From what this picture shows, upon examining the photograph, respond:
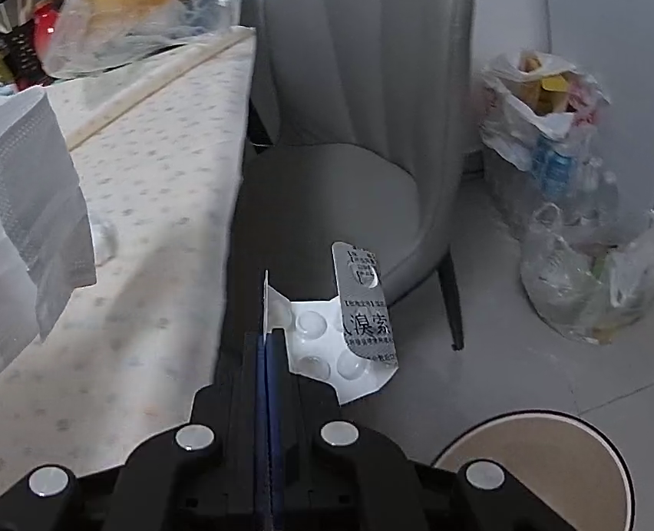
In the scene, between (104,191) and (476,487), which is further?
(104,191)

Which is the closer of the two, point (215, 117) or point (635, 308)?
point (215, 117)

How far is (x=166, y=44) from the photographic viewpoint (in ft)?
1.607

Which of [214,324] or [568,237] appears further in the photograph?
[568,237]

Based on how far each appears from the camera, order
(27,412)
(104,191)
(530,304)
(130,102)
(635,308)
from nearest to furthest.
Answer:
(27,412)
(104,191)
(130,102)
(635,308)
(530,304)

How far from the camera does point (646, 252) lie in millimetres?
741

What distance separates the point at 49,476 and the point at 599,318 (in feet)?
3.314

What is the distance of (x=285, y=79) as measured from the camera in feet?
2.714

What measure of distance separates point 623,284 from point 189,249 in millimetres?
798

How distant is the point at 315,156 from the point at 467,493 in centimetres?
81.7

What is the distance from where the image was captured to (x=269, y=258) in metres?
0.699

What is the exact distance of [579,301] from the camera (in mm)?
869

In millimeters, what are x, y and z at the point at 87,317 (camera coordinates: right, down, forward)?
(-143, 34, 258)

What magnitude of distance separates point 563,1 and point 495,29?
0.671 feet

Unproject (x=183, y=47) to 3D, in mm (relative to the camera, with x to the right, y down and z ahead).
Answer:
(-182, -282, 546)

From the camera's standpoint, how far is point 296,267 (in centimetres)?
67.5

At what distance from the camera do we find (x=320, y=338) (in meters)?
0.130

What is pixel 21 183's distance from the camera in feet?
0.539

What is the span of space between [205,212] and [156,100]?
241 mm

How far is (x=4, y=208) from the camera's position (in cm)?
15.5

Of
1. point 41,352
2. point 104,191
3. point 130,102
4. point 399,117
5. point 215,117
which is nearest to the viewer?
point 41,352

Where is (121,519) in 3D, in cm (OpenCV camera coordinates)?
(-2.8, 3.8, 5.7)

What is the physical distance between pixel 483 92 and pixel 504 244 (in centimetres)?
39.7
